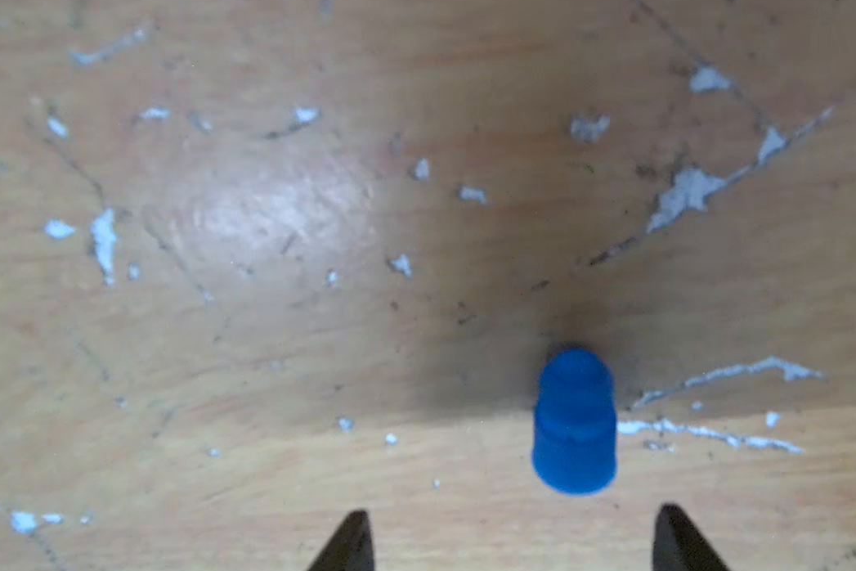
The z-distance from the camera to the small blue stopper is 4 in.
